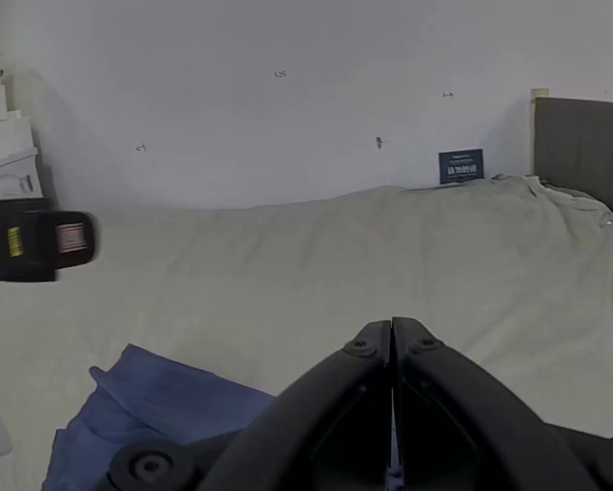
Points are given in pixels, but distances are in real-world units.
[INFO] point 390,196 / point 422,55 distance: 0.52 meters.
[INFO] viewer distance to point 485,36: 0.96 meters.
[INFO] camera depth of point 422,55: 1.04 meters.
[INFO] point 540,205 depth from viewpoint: 0.78 meters.
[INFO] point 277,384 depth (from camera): 0.48 meters.
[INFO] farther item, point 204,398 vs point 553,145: Point 553,145.
